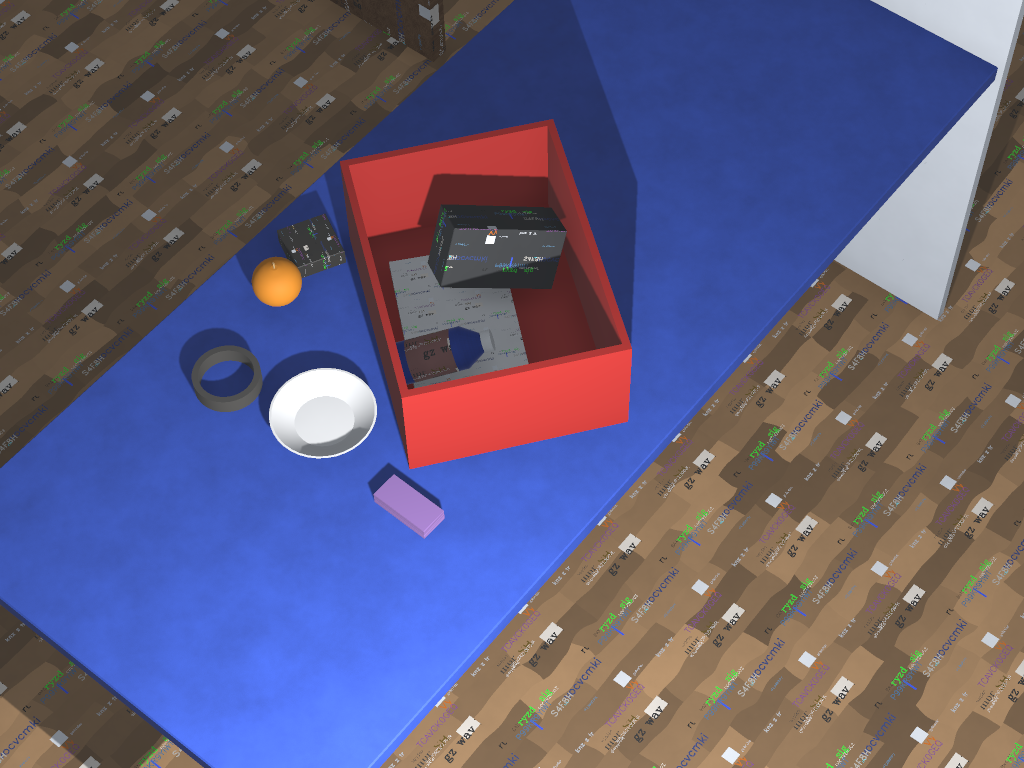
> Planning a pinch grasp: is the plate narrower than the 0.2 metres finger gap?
yep
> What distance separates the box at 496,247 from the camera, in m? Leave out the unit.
2.75
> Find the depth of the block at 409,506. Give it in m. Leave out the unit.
2.63
